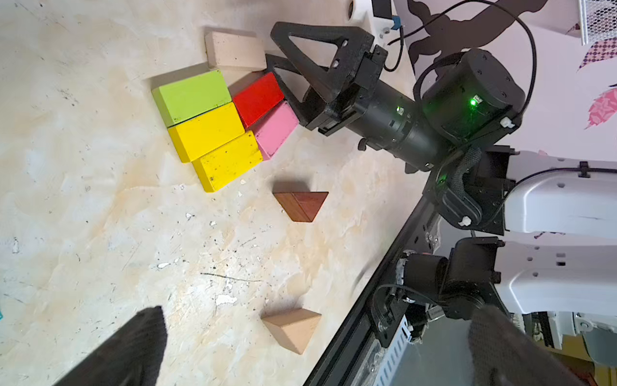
which nearer pixel (244, 333) or pixel (99, 39): pixel (99, 39)
nearer item, pixel (273, 343) vs pixel (69, 45): pixel (69, 45)
camera-to-pixel (260, 8) distance: 13.2in
